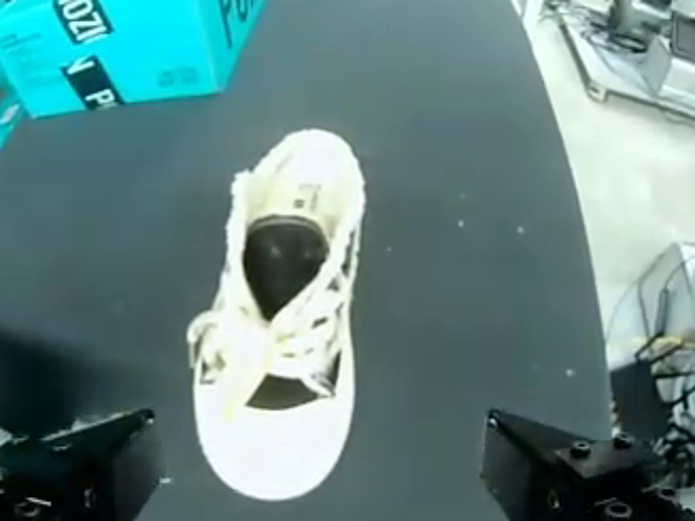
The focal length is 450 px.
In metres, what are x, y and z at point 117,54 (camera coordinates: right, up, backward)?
(-0.244, 0.225, -0.404)

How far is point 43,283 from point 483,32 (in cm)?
59.7

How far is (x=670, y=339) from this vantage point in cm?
82.5

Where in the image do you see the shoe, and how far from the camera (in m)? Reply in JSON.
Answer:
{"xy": [281, 311], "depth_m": 0.229}

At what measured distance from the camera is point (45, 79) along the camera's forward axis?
41.9 cm

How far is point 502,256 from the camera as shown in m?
0.342

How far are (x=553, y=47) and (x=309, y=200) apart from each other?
6.708 feet

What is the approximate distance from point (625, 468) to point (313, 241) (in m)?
0.217

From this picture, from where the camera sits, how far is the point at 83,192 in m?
0.393

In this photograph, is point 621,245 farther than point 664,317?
Yes

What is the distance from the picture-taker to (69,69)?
412mm

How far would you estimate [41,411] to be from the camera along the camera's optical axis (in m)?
0.275

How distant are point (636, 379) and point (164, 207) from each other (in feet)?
3.410

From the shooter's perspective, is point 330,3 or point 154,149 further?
point 330,3

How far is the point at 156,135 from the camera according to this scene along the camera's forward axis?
1.415 ft

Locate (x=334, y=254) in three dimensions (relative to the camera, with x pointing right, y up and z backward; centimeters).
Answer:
(-0.7, 0.3, -23.3)

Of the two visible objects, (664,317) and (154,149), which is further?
(664,317)

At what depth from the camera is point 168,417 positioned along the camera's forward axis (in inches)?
10.94
